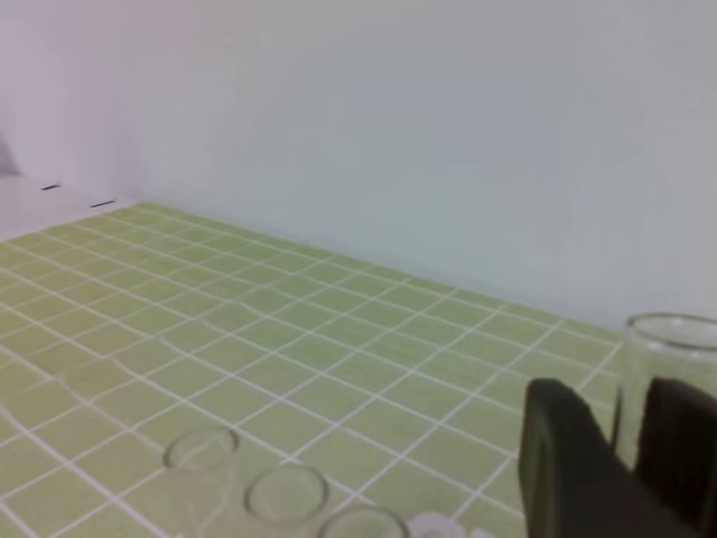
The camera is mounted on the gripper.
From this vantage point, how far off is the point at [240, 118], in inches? 28.1in
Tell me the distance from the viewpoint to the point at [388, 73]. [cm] 57.6cm
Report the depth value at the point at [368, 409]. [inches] 16.4in
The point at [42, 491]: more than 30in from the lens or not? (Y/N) N
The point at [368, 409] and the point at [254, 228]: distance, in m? 0.378m
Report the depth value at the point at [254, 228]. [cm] 74.9cm
